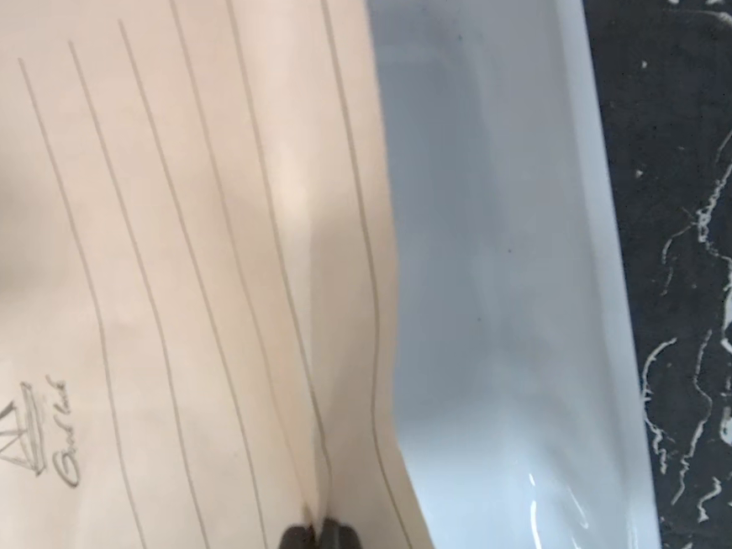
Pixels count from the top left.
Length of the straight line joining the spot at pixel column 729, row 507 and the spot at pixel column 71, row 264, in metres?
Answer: 0.205 m.
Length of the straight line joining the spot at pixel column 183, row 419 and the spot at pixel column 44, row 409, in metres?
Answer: 0.031 m.
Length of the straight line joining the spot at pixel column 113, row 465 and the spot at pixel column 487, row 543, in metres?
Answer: 0.125 m.
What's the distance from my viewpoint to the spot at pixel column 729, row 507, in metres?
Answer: 0.193 m.
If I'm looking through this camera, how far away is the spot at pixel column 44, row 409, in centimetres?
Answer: 11.6 cm.
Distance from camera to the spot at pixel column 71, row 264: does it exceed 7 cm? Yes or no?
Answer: Yes.
